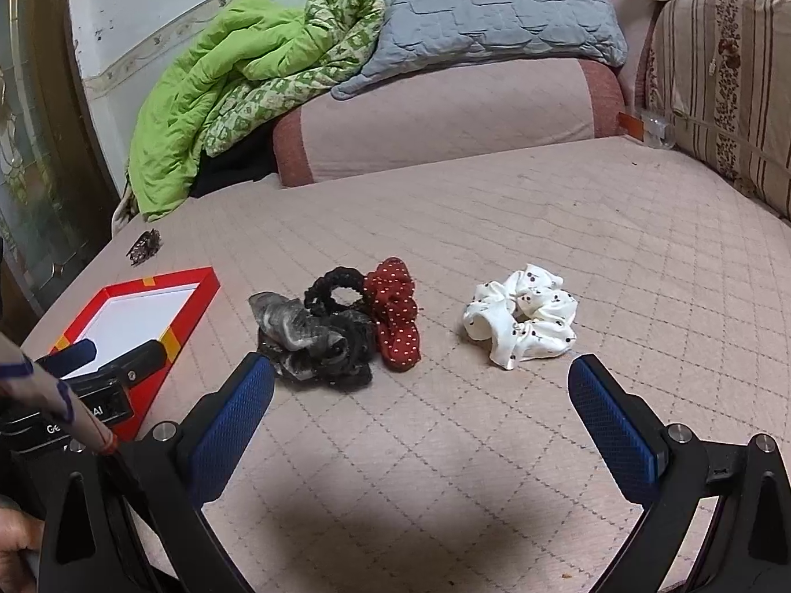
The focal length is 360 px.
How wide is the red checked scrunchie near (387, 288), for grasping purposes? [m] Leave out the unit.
0.034
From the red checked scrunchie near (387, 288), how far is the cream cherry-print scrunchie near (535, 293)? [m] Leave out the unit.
0.112
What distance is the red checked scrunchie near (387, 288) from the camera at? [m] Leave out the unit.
0.263
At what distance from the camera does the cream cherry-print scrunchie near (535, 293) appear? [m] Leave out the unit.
0.259
